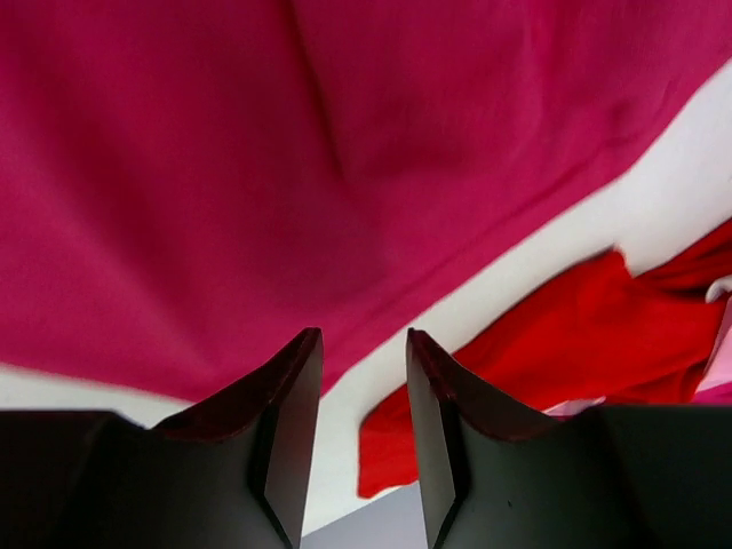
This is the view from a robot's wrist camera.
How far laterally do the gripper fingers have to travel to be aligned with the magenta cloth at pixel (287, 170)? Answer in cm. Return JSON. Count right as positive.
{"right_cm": -2.1}

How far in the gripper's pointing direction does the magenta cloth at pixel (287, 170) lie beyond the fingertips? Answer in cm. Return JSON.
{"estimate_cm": 2.2}

